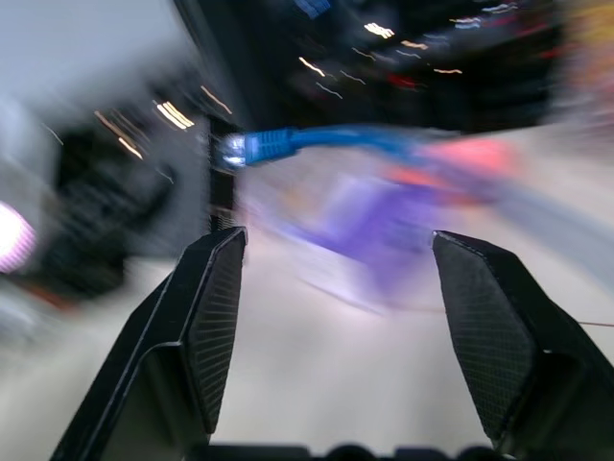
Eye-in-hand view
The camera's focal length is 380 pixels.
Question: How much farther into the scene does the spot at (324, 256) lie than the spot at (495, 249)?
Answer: Approx. 222 millimetres.

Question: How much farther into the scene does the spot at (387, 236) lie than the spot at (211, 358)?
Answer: Approx. 246 millimetres.

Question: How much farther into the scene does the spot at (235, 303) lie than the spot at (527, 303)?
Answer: Approx. 24 millimetres.

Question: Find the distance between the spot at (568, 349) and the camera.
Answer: Approx. 59 millimetres.

